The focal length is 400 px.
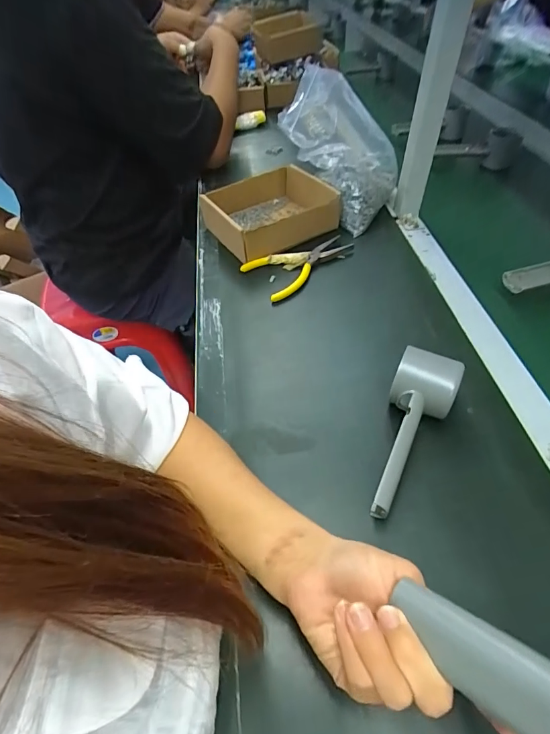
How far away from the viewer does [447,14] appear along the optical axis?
0.420m

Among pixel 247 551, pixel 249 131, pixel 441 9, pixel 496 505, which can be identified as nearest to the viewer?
pixel 247 551

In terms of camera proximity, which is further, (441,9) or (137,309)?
(137,309)

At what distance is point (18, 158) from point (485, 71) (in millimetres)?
1246

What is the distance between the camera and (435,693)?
0.179 meters

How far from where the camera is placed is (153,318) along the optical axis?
36.31 inches

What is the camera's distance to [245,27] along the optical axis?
1275mm

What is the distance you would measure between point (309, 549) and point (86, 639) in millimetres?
153

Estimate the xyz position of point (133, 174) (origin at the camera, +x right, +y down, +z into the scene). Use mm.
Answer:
(-257, -349, 723)

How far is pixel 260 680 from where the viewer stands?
0.259 metres

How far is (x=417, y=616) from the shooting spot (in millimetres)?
196

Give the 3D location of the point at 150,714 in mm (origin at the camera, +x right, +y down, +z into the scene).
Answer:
(-44, 123, 141)

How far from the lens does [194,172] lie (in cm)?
75.4

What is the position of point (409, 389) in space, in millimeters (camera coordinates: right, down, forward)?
(117, 19, 346)

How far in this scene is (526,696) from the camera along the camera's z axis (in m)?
0.154

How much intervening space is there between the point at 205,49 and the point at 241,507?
2.794 ft

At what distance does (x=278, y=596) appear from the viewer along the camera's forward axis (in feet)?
0.841

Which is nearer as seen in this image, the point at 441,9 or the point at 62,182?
the point at 441,9

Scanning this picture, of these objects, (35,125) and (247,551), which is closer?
(247,551)

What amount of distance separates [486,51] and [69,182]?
115.5 centimetres

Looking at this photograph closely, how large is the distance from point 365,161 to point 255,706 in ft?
2.205

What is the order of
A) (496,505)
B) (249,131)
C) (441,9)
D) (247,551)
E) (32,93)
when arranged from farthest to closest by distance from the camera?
(249,131) → (32,93) → (441,9) → (496,505) → (247,551)

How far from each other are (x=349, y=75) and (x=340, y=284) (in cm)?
88.1
